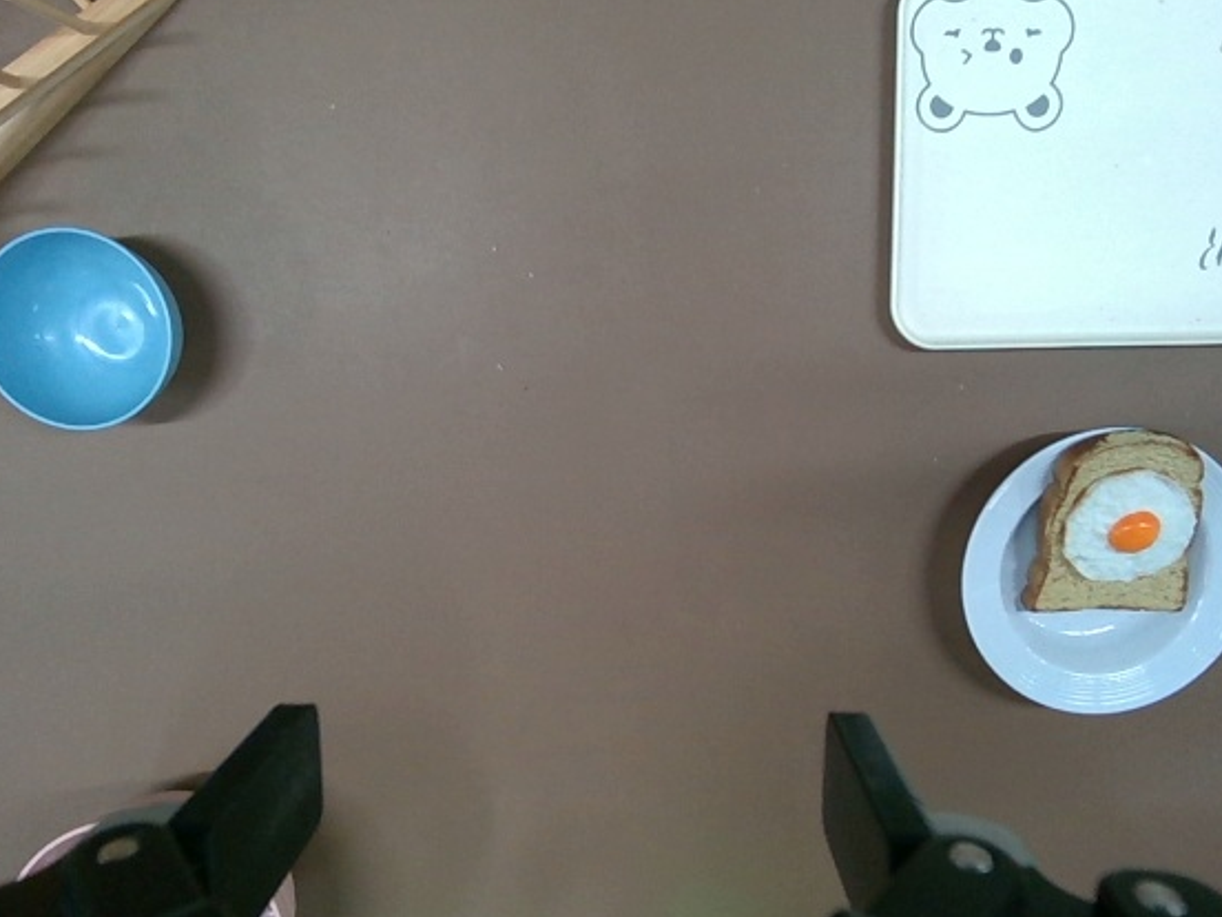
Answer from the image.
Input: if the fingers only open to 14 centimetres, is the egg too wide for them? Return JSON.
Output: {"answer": false}
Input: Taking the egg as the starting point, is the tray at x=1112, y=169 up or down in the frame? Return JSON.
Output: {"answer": "up"}
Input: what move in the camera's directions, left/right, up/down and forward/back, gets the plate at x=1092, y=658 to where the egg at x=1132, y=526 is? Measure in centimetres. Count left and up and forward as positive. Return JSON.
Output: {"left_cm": -0.3, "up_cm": 10.7, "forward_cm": -4.7}
